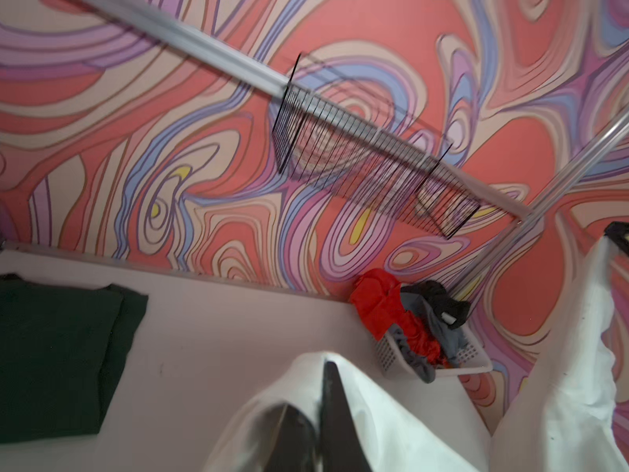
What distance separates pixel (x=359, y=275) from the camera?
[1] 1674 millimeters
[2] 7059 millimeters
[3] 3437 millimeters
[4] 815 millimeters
[4] 815 millimeters
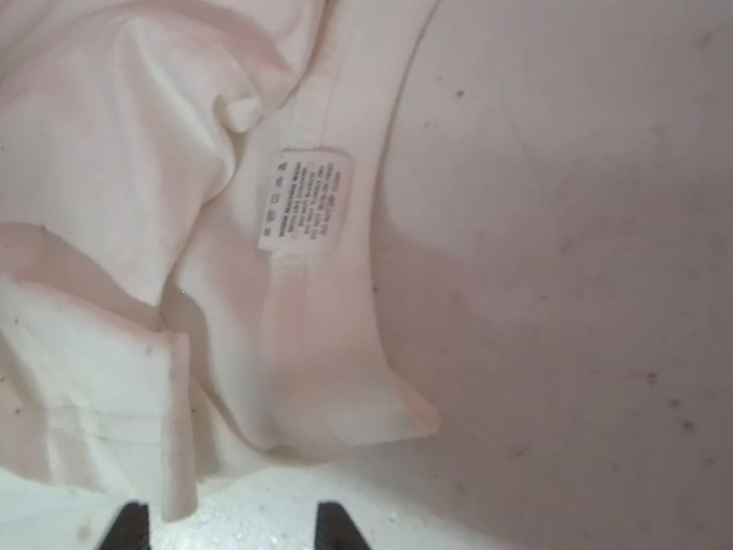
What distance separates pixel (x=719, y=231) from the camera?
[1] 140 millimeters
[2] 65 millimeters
[1] 140 millimeters
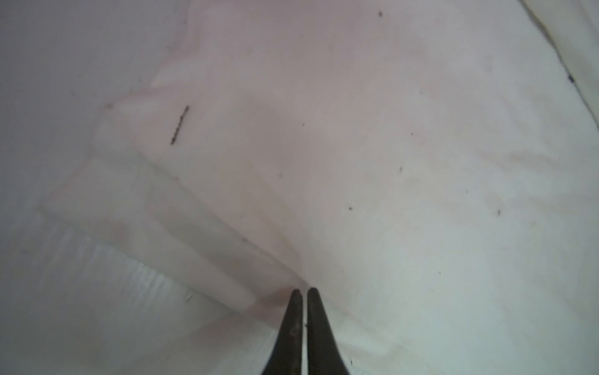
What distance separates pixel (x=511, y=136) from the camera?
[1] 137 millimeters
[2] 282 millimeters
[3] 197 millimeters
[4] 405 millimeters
[1] 137 millimeters
